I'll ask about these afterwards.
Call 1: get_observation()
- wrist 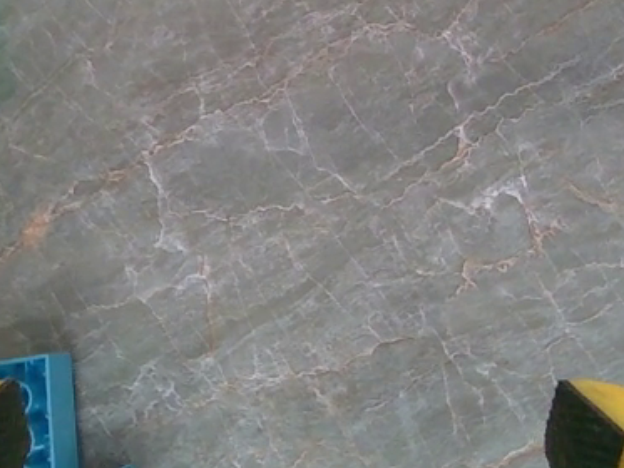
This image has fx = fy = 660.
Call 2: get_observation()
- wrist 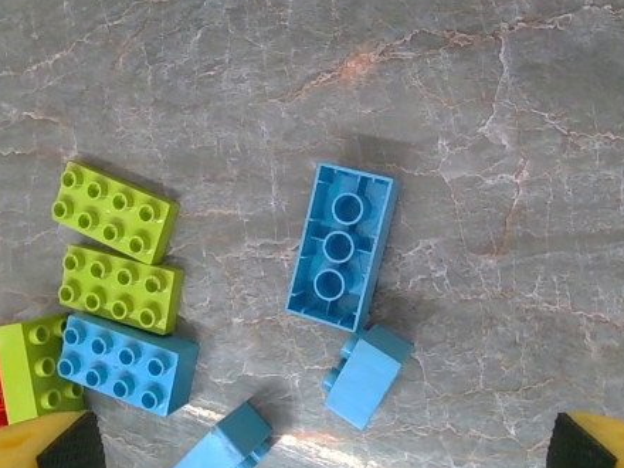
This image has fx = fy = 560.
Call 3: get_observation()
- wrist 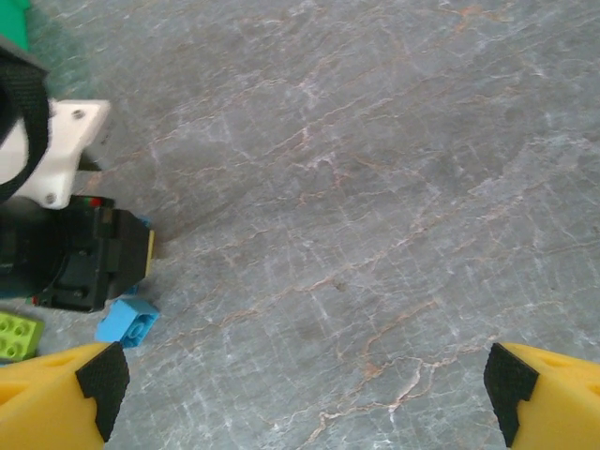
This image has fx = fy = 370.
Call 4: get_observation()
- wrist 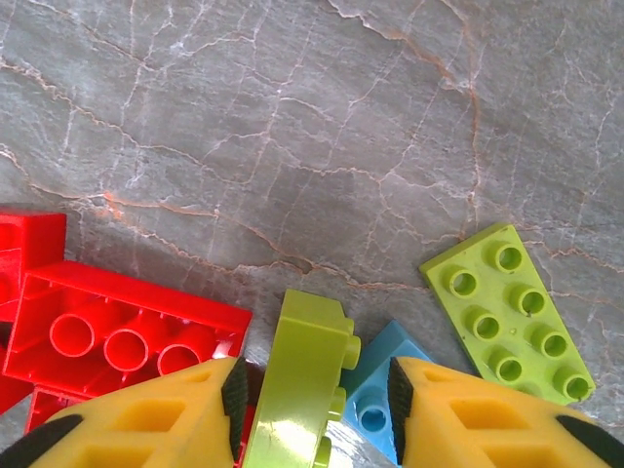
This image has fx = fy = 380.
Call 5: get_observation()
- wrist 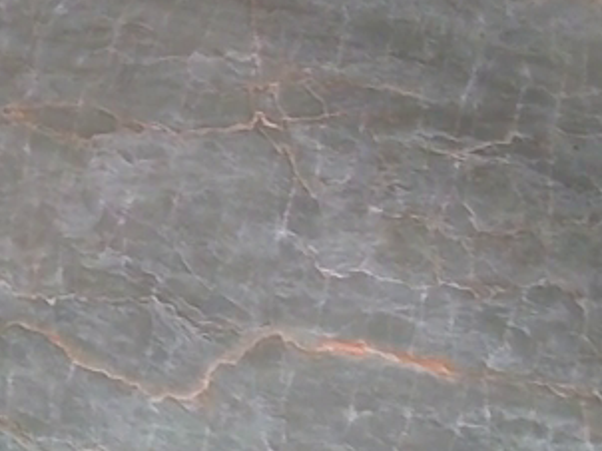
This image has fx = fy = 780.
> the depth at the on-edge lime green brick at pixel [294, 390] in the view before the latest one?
10.1 centimeters.
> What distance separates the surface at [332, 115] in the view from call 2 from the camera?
24.8 centimeters.
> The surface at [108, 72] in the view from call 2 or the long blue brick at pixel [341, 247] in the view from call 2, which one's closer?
The long blue brick at pixel [341, 247] in the view from call 2.
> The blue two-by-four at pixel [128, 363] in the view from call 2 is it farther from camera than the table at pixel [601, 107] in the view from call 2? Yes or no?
Yes.
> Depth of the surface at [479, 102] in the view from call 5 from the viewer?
32.3 centimeters.
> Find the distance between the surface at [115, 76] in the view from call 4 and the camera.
12.3 centimeters.
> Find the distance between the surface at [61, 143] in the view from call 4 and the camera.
12.5 centimeters.
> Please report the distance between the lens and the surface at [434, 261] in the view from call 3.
26.9 centimeters.
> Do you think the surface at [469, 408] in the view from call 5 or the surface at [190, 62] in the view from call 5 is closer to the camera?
The surface at [469, 408] in the view from call 5.
